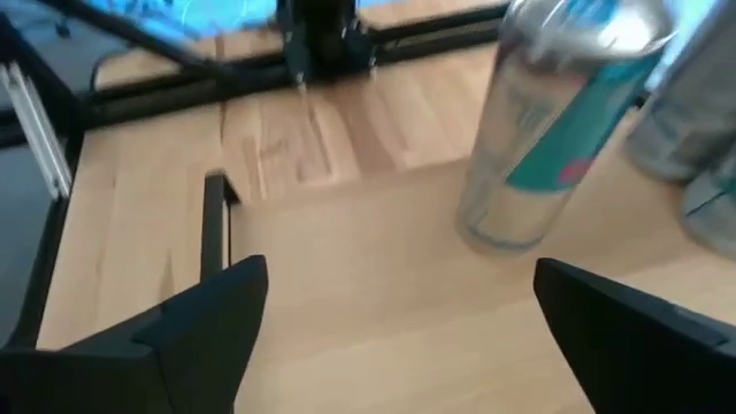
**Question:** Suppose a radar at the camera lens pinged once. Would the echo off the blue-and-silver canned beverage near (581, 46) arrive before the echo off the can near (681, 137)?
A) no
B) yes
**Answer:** B

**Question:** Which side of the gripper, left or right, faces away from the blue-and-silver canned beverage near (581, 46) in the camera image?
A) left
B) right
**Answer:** A

